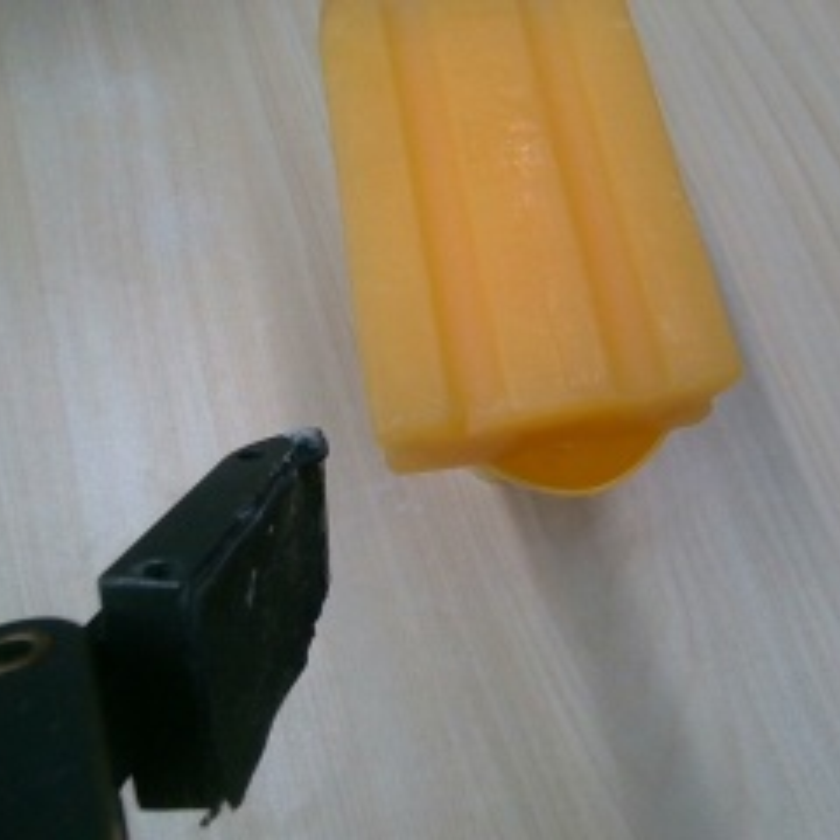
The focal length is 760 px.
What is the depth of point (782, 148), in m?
0.27
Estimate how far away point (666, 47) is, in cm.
28.1
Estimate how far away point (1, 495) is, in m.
0.22
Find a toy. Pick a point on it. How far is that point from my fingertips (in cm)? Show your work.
Where the fingertips would meet: at (576, 463), depth: about 11.2 cm
Toy: at (519, 225), depth: about 15.4 cm
Ahead = object depth - fingertip depth = 15.4 - 11.2 = 4.2 cm
Right of the fingertips: about -0.8 cm
Down from the fingertips: about -4.6 cm
Distance = sqrt(ahead^2 + right^2 + down^2) = sqrt(4.2^2 + (-0.8)^2 + (-4.6)^2) = 6.3 cm
